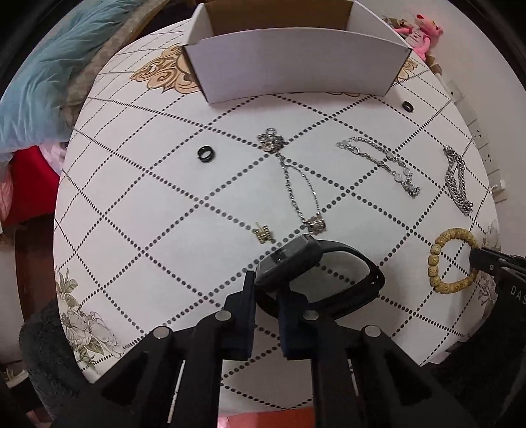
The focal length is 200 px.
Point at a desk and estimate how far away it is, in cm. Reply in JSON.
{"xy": [138, 204], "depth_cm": 14.4}
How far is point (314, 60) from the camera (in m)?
0.115
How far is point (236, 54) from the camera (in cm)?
10.5
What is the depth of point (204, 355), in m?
0.052
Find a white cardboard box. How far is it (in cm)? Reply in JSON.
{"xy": [296, 66], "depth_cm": 12.3}
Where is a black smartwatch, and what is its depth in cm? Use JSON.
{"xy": [289, 260], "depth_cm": 9.6}
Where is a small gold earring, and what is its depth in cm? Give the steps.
Location: (264, 233)
Opposite edges: (256, 223), (267, 240)
Size in pixels = sqrt((267 - 256)**2 + (240 - 223)**2) = 20 px
Physical size ~ 1.4 cm
Distance = focal length * physical size / size in pixels = 200 * 1.4 / 20 = 14.0 cm
